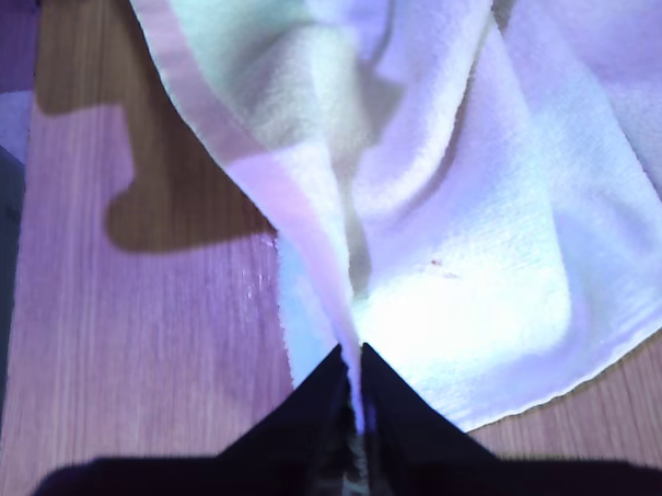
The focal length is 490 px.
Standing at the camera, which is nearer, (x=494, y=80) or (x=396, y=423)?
(x=396, y=423)

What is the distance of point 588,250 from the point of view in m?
0.150

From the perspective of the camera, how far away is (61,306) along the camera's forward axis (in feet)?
0.572

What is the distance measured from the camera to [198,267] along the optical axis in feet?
0.574

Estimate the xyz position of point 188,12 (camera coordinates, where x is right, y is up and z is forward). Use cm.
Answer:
(-5.2, 8.6, 18.5)

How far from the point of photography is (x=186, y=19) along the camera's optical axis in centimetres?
18.4

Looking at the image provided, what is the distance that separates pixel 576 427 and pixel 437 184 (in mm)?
88

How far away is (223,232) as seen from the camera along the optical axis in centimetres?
17.8

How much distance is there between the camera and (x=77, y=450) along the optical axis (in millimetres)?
162

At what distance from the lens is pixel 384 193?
0.508 feet

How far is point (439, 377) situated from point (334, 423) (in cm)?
5.8

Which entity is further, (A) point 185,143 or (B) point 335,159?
(A) point 185,143

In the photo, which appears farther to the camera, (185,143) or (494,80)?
(185,143)

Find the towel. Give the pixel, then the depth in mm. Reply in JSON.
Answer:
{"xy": [480, 208], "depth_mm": 147}

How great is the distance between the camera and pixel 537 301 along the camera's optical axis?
0.142 meters

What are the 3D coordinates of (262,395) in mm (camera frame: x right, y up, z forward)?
(-23, -48, 162)

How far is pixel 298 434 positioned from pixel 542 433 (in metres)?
0.104

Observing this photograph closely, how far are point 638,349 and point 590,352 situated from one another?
3.4 centimetres
